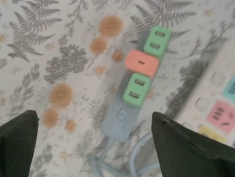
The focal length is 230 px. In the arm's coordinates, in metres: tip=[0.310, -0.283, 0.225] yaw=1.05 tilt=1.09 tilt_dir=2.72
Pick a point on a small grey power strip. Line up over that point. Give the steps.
Small grey power strip: at (118, 121)
Going straight down, the gripper lands at: (120, 126)
Gap right in the picture ≈ -0.003 m
Gap up in the picture ≈ 0.007 m
Picture right, in the arm's axes = (cos(yaw), sin(yaw)) = (cos(1.05), sin(1.05)) = (0.498, 0.867)
Picture up, in the arm's axes = (-sin(yaw), cos(yaw)) = (-0.867, 0.498)
Move = gap right × picture right + gap up × picture up = -0.003 × (0.498, 0.867) + 0.007 × (-0.867, 0.498) = (-0.008, 0.001) m
Goal = tip + move = (0.310, -0.283) + (-0.008, 0.001) = (0.302, -0.282) m
Length of the move = √((-0.008)² + 0.001²) = 0.008 m
Lined up already (within 0.02 m)? 0.008 < 0.02, so yes
